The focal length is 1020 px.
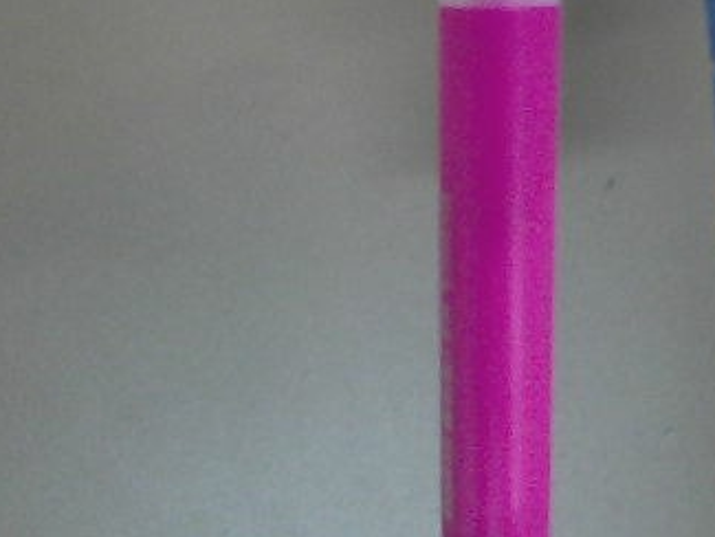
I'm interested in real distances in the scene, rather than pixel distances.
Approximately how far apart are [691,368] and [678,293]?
18 mm

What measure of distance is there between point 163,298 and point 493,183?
106 mm

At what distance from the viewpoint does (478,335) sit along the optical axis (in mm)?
136

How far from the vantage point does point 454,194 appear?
134mm

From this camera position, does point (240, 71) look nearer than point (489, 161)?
No

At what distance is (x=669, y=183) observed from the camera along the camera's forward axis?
0.659ft

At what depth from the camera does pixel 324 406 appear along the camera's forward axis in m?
0.22

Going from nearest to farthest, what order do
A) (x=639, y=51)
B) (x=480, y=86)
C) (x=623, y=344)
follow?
(x=480, y=86) < (x=639, y=51) < (x=623, y=344)

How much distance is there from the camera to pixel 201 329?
0.719ft

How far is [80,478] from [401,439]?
0.07m

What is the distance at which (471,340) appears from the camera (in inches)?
5.37

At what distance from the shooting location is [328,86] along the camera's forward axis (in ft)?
0.65

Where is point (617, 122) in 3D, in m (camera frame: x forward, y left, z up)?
(0.197, -0.051, 0.029)

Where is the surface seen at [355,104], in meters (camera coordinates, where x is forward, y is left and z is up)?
(0.199, 0.000, 0.032)

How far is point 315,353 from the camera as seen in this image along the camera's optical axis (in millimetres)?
219

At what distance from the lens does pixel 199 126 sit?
0.20 metres

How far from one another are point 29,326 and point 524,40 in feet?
0.45

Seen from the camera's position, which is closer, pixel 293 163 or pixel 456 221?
pixel 456 221

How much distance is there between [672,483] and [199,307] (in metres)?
0.11

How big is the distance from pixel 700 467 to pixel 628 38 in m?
0.10

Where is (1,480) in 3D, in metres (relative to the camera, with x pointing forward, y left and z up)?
(0.237, 0.080, -0.048)

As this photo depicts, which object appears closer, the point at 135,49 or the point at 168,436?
the point at 135,49

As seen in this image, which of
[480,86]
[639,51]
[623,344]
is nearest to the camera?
[480,86]
